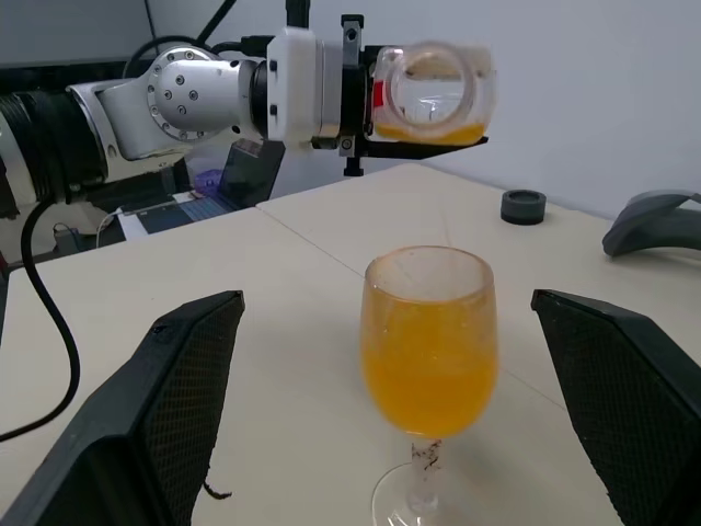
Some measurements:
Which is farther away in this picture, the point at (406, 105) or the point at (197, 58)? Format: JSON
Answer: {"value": "point at (197, 58)"}
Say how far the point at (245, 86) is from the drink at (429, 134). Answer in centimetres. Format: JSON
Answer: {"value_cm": 11.5}
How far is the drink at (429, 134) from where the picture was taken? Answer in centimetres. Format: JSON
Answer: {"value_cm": 22.2}
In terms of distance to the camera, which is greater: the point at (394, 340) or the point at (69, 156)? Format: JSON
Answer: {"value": "point at (69, 156)"}
